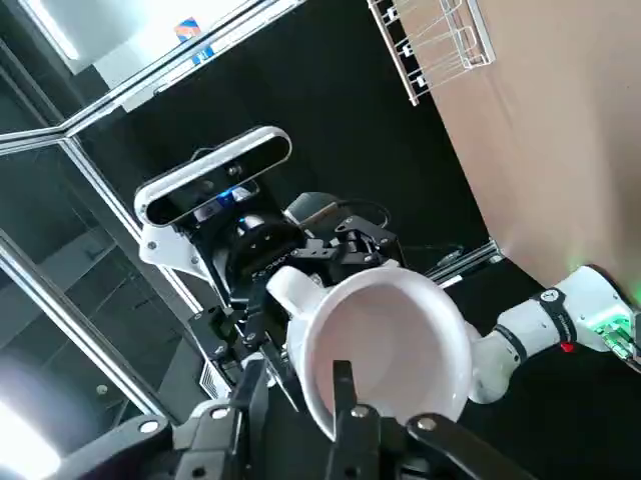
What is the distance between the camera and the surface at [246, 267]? Approximately 25.4 centimetres.
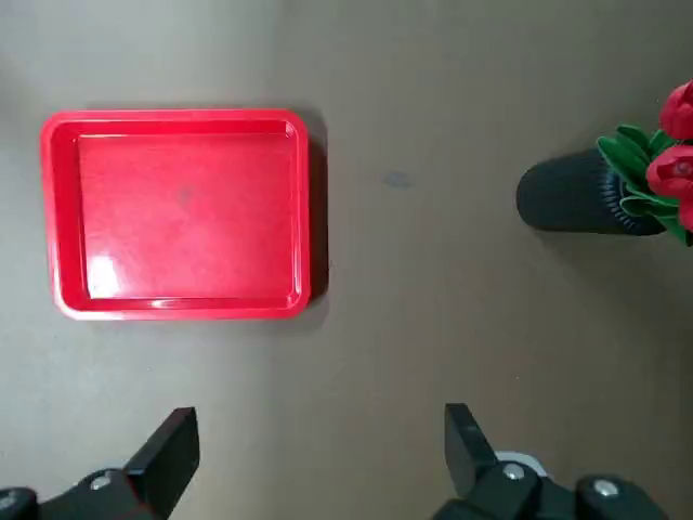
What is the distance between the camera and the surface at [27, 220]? Approximately 55.4 centimetres.
